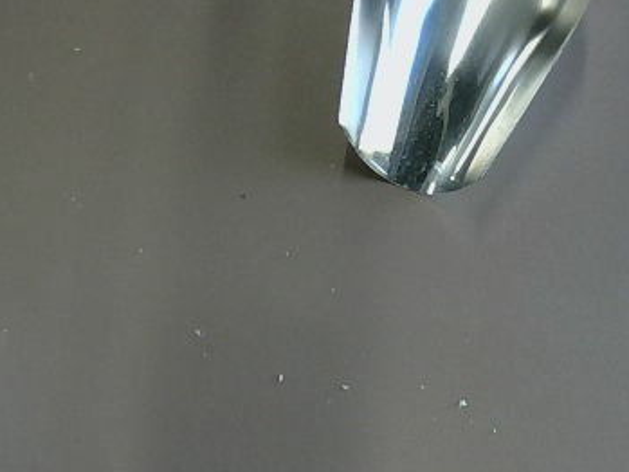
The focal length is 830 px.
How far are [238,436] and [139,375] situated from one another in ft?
0.174

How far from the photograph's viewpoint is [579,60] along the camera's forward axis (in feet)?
1.199

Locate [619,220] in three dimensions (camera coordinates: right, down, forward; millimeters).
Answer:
(132, -7, 352)

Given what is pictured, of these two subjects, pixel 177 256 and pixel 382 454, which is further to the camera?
pixel 177 256

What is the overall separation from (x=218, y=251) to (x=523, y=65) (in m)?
0.156

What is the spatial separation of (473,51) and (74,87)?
18.6 centimetres

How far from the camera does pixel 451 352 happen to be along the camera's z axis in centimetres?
35.7

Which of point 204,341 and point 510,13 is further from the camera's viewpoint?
point 204,341

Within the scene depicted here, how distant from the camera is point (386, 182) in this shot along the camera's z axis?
373mm

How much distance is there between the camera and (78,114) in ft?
1.325

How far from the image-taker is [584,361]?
347 millimetres

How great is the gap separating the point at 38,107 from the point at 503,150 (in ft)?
0.709

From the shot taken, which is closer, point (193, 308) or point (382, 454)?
point (382, 454)

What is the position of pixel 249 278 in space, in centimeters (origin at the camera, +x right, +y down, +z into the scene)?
(-2.9, 1.9, 37.8)

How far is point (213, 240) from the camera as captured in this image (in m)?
0.384

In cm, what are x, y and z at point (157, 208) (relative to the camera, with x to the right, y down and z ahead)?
(-7.1, -1.2, 39.1)

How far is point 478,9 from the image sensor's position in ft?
1.163

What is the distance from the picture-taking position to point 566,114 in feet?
1.191

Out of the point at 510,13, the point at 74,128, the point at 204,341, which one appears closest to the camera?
the point at 510,13

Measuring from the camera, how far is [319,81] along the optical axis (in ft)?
1.265

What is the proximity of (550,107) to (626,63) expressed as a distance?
0.126ft

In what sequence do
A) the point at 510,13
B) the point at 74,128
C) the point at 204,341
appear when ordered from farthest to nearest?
the point at 74,128, the point at 204,341, the point at 510,13

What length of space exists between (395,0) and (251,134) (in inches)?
3.46
